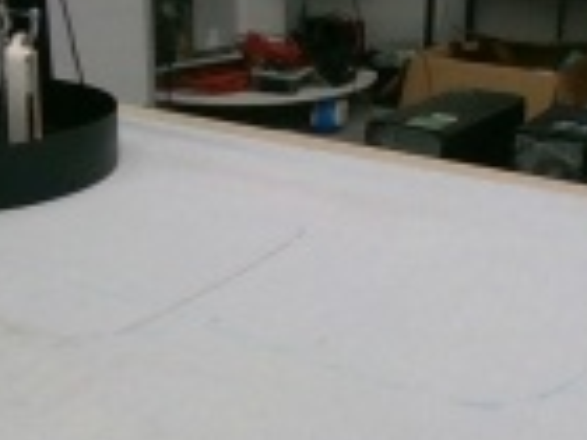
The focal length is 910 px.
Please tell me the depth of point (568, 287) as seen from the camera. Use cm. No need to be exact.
33 cm.

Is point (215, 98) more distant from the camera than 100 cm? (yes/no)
Yes.

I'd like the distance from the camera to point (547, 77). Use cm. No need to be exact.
235 cm.

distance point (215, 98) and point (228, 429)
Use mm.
2783 mm.

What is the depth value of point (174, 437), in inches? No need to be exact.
10 in.

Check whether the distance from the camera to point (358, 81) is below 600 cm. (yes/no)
Yes.

